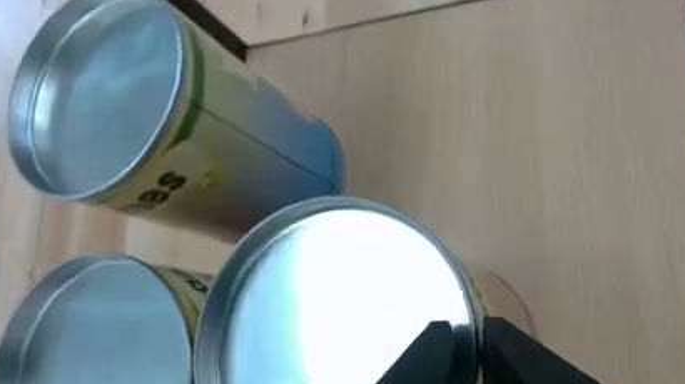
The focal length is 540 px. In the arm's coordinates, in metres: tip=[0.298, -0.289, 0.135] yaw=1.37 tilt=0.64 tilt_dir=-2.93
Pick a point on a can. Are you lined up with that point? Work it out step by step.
Can: pixel (159, 136)
Where the gripper would land if it went straight down: (518, 356)
Gap right in the image ≈ -0.081 m
Gap up in the image ≈ 0.056 m
Image right, in the arm's axes = (cos(yaw), sin(yaw)) = (cos(1.37), sin(1.37)) = (0.199, 0.980)
Image up, in the arm's axes = (-sin(yaw), cos(yaw)) = (-0.980, 0.199)
Move = gap right × image right + gap up × image up = -0.081 × (0.199, 0.980) + 0.056 × (-0.980, 0.199) = (-0.071, -0.068) m
Target = tip + move = (0.298, -0.289) + (-0.071, -0.068) = (0.227, -0.357) m
Distance to move = √((-0.071)² + (-0.068)²) = 0.098 m
Lined up (within 0.02 m)? 0.098 ≥ 0.02, so no
